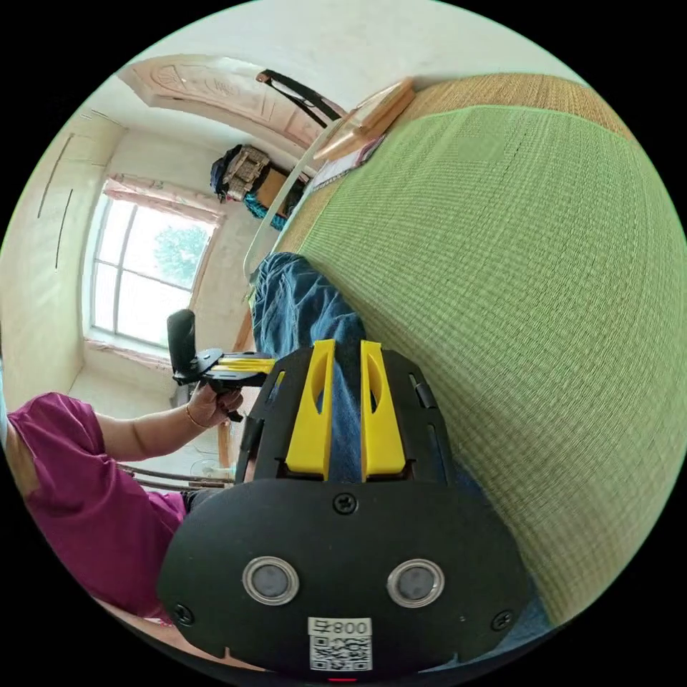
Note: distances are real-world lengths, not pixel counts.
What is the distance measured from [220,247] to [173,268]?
954 mm

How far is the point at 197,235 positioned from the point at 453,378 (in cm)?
385.7

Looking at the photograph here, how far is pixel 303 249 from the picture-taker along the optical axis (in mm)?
584

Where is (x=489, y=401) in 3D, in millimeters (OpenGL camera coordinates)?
(129, -46, -150)

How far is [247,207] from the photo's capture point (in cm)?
209.0

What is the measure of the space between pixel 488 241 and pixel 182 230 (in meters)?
3.925

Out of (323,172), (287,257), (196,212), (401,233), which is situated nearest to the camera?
(401,233)

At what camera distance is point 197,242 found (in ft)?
8.091

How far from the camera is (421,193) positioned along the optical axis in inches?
10.08

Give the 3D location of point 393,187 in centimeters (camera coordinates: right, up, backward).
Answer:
(9.5, 32.8, -31.9)

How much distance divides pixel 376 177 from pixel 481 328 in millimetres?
442

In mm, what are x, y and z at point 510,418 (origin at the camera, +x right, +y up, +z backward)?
(141, -58, -131)

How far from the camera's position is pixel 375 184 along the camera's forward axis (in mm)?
368

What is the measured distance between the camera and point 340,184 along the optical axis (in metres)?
0.510

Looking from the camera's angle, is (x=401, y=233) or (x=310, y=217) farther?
(x=310, y=217)

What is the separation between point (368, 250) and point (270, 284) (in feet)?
0.839

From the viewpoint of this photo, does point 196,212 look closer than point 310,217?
No

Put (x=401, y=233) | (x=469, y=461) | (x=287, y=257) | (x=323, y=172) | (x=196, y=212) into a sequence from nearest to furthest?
(x=469, y=461) < (x=401, y=233) < (x=287, y=257) < (x=323, y=172) < (x=196, y=212)

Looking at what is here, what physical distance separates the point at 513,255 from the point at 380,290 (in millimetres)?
185

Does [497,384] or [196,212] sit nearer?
[497,384]

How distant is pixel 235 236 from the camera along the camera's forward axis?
2.654 m

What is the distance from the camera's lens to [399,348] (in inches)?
9.53

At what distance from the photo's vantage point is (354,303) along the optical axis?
332 mm
